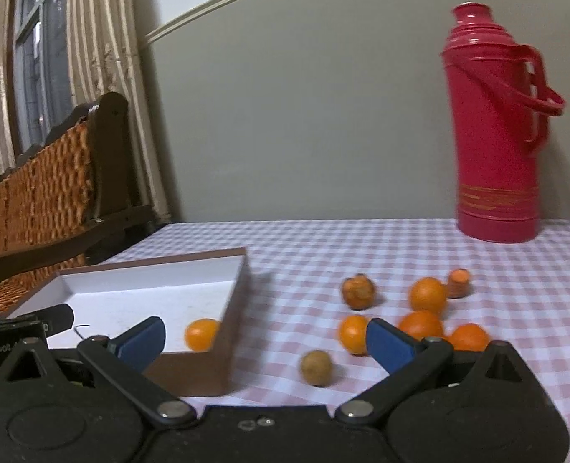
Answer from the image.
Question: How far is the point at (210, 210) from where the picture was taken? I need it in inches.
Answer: 30.8

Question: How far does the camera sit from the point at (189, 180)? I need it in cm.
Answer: 78.6

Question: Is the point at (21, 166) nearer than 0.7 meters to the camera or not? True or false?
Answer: False.

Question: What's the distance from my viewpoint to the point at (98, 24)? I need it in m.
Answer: 0.658

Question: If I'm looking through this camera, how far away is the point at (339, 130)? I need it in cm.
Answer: 58.4

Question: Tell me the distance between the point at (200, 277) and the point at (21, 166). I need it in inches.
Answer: 48.9

